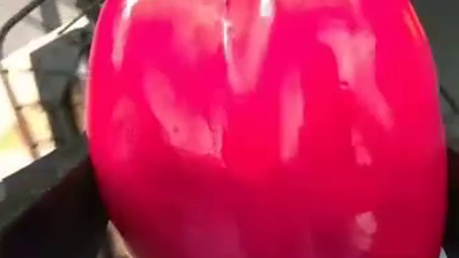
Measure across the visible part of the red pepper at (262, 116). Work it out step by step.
True size ~ 6.7 cm
Endpoints: (87, 116), (440, 116)
Apparent size = 440 - 87 = 353 px
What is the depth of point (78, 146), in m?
0.092
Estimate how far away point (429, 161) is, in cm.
7.8
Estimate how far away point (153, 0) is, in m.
0.080
